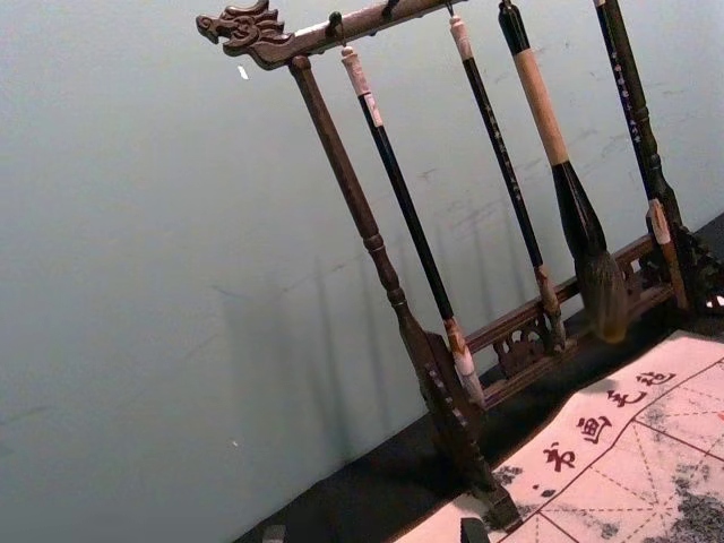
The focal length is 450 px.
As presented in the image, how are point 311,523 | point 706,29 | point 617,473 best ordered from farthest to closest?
point 706,29 → point 311,523 → point 617,473

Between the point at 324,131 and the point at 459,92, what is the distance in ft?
0.686

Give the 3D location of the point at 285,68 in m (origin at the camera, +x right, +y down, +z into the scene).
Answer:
(-0.063, -0.158, 0.357)

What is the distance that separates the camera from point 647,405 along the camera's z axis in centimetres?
24.9

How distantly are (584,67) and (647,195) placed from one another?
0.215 m

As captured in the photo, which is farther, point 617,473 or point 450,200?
point 450,200

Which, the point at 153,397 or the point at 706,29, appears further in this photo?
the point at 706,29

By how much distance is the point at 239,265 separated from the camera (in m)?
0.361

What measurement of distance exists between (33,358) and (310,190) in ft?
0.786

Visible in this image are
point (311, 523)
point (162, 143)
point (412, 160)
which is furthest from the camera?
point (412, 160)

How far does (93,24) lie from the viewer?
30.9 cm

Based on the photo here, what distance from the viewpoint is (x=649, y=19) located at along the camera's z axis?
18.86 inches

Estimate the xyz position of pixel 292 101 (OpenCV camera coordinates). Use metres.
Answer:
(-0.058, -0.133, 0.361)

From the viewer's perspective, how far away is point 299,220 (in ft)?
1.226

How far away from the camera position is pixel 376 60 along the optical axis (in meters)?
0.377

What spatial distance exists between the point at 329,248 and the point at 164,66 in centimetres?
18.7

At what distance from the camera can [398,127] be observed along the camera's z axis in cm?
39.1

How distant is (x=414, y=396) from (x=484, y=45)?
0.336 meters

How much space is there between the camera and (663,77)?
49.7 cm

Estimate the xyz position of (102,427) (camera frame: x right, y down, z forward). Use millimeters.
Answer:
(-201, 125, 339)

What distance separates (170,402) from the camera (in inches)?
13.94

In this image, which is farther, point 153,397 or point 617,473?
point 153,397

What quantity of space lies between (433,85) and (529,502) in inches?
13.04
